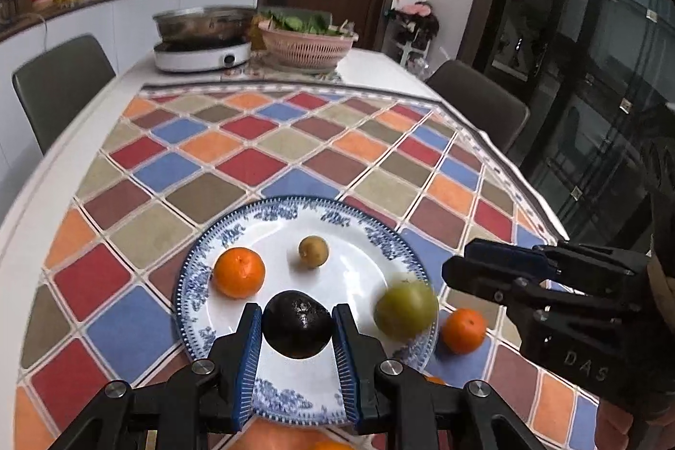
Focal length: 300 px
Ignore everything else; how wide is the orange near 238,272?
=> Approx. 1.6 in
I need to know which is nearer the camera, the blue-rimmed plate near 204,257 or the chequered cloth near 252,165.
=> The blue-rimmed plate
Does the dark round fruit near 298,329 stretch wider than 0.5 in?
=> Yes
Can you estimate how wide the small brownish fruit near 313,251 actually is?
=> Approx. 1.0 in
